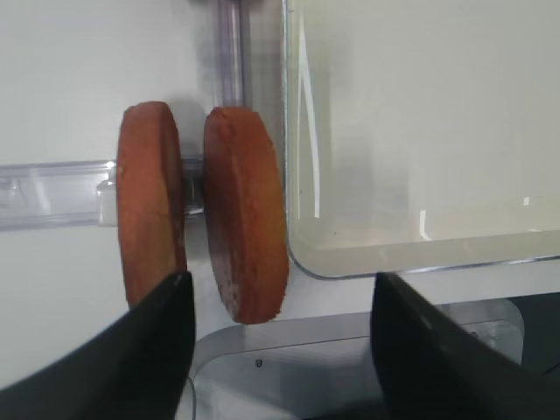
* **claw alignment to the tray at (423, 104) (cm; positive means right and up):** +8, +2
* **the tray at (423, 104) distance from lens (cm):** 25
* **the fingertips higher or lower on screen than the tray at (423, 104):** lower
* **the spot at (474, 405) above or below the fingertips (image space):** below
